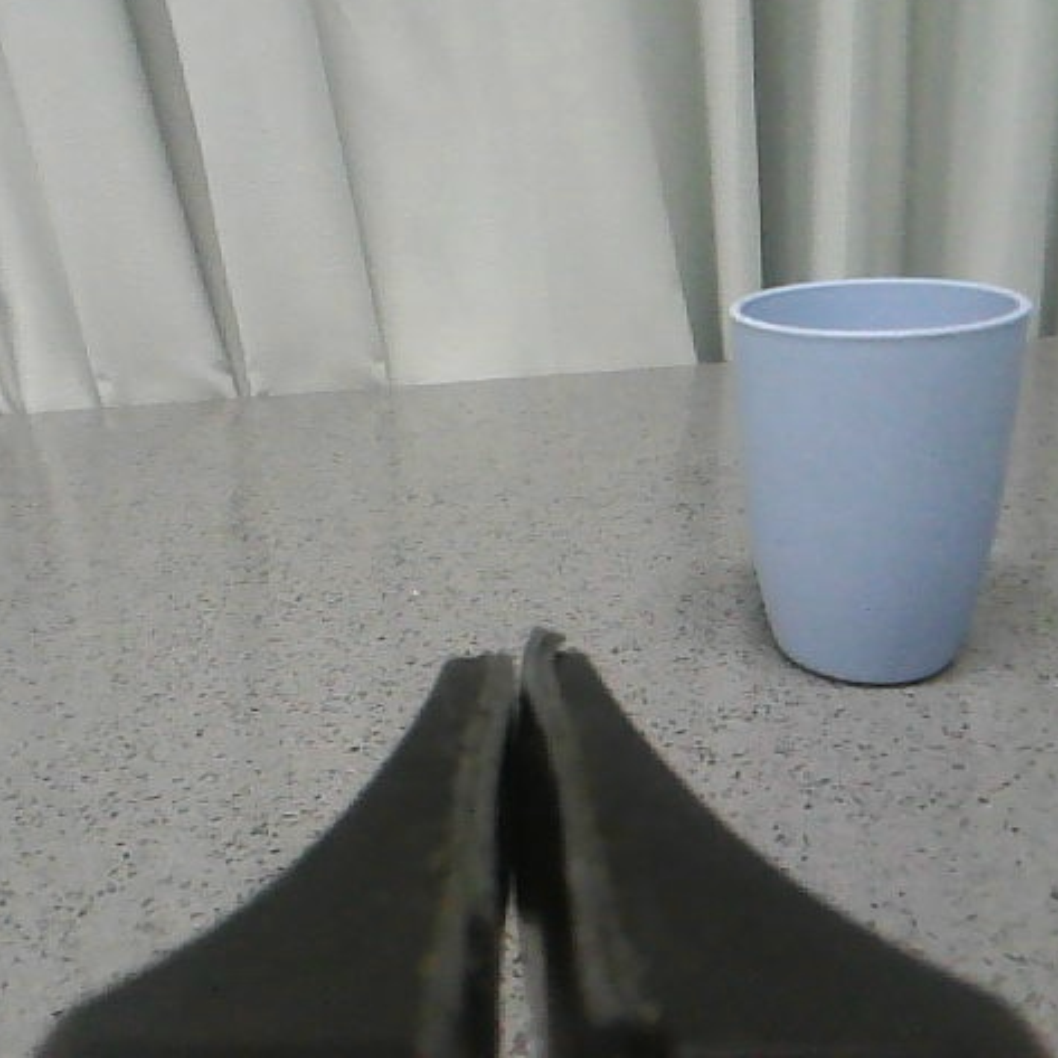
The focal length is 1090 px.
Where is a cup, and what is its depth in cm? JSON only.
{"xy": [877, 385], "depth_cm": 27.2}
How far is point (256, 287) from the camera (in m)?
0.660
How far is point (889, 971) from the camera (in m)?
0.064
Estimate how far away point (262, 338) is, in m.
0.673
